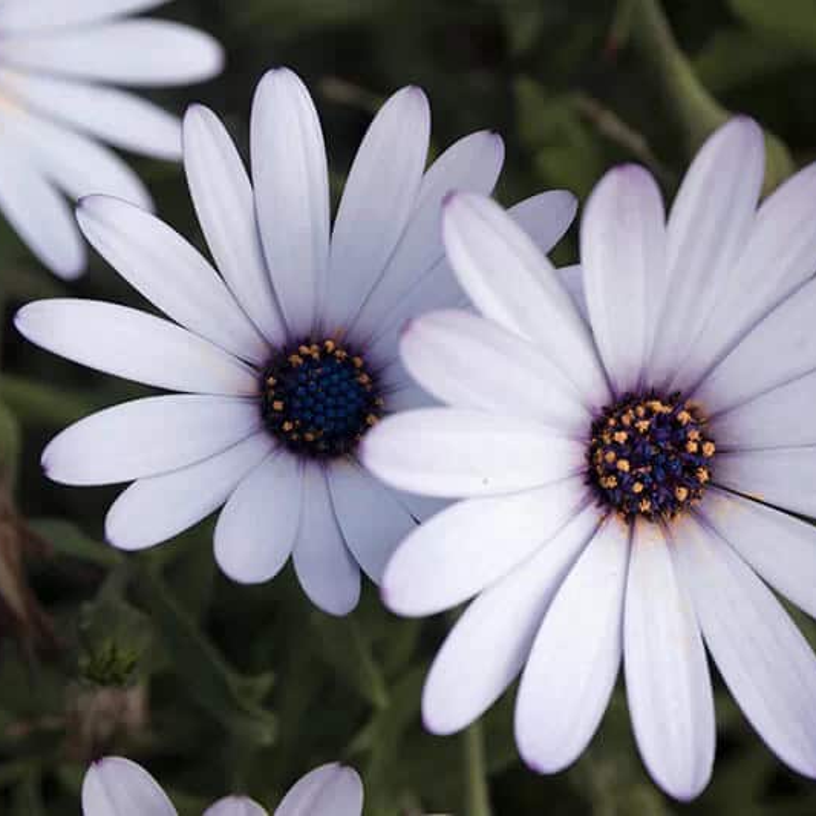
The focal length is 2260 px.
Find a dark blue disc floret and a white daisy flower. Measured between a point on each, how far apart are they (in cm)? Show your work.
Dark blue disc floret: at (649, 456), depth ≈ 21.4 cm
White daisy flower: at (682, 460), depth ≈ 21.8 cm
Offset in the image plane ≈ 0.3 cm
Depth offset = 21.8 - 21.4 = 0.4 cm
Distance = √(offset in the image plane² + depth offset²) = √(0.3² + 0.4²) = 0.5 cm
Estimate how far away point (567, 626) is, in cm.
20.0
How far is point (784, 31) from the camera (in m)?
0.273
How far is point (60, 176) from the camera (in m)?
0.254
